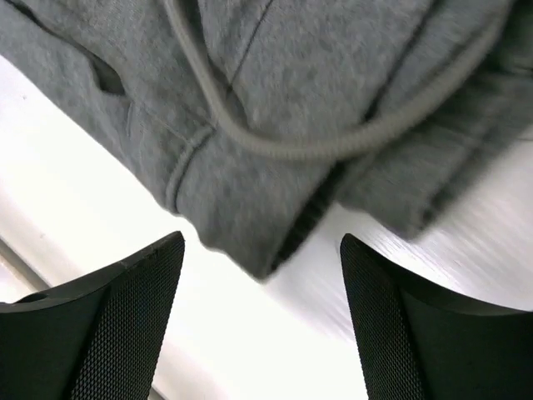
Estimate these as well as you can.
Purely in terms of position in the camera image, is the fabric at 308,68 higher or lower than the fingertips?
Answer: higher
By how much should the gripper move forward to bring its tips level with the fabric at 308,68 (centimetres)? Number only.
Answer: 0.9
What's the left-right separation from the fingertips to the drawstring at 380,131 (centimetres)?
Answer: right 3.5
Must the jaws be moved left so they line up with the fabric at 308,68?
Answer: no
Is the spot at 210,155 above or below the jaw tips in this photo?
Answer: above
